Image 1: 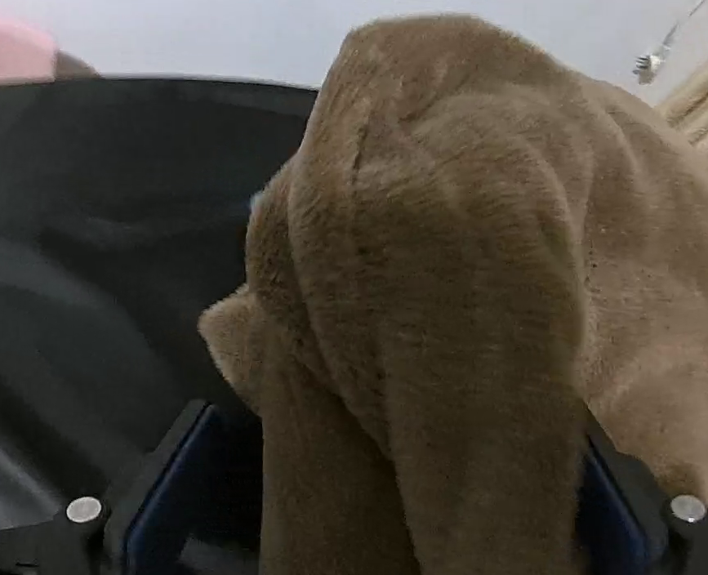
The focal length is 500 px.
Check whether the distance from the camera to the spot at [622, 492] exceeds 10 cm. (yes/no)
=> No.
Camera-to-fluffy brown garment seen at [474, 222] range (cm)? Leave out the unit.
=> 8.3
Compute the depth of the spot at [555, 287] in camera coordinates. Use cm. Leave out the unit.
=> 8.2
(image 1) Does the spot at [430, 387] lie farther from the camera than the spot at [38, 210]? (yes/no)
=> No.
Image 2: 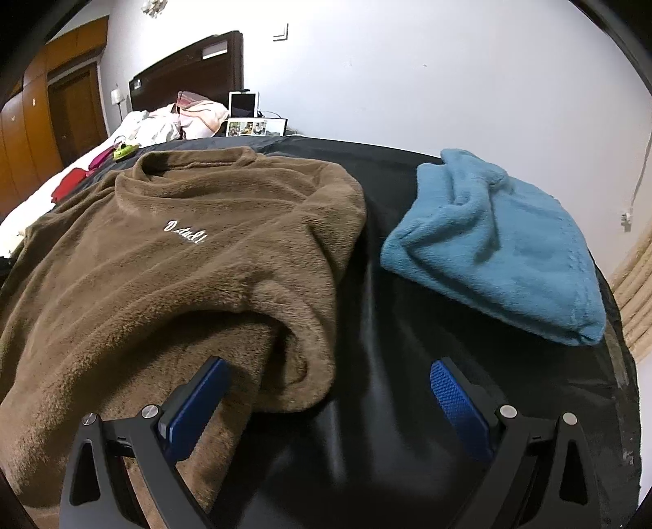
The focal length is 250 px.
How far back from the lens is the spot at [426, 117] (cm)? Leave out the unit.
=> 68.9
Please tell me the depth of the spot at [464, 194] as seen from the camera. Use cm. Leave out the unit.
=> 19.8
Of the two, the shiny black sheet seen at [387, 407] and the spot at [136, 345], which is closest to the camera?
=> spot at [136, 345]
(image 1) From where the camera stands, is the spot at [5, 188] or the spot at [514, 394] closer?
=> spot at [514, 394]
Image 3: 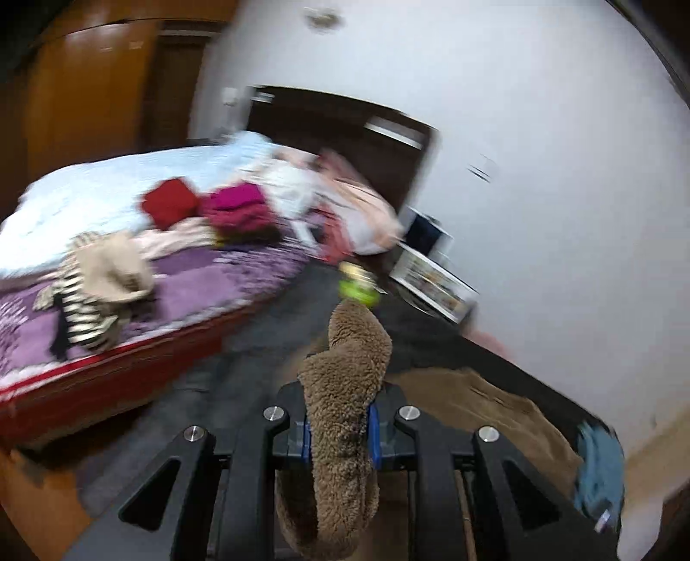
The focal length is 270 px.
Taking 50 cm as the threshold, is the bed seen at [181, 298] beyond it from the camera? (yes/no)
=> Yes.
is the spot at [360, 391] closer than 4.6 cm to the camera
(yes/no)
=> No.
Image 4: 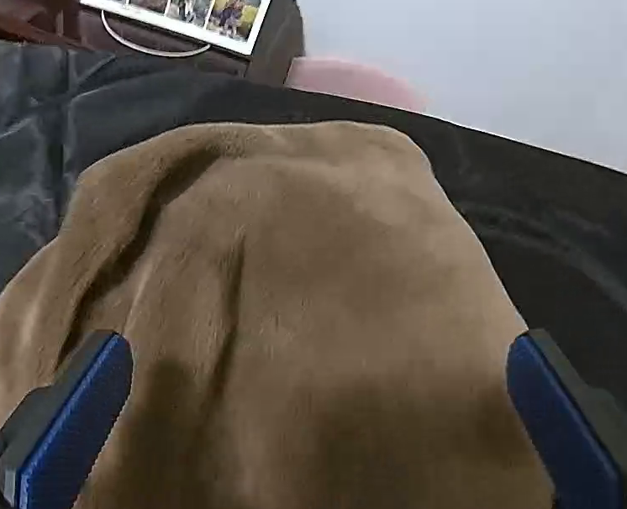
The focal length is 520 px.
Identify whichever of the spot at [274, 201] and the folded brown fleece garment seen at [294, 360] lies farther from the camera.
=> spot at [274, 201]
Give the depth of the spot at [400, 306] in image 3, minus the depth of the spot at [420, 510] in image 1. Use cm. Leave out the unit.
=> 52.0
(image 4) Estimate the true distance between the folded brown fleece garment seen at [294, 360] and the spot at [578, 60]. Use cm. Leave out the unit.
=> 98.9
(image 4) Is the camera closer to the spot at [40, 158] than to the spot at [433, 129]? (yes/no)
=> Yes.
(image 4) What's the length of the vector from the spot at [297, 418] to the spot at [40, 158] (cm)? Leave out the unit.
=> 23.1
